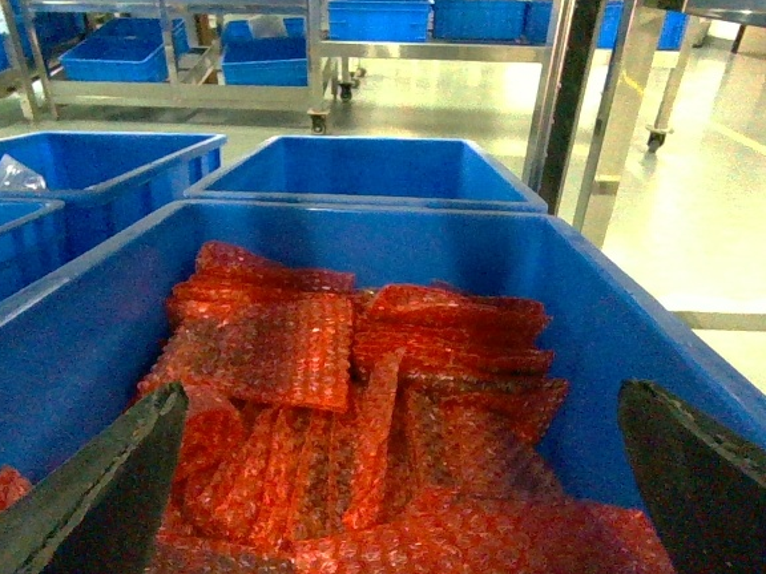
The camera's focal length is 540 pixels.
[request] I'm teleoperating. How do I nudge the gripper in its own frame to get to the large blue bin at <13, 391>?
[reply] Left by 17.6cm / down by 10.6cm / forward by 12.2cm
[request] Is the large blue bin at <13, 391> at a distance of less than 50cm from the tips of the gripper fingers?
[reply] Yes
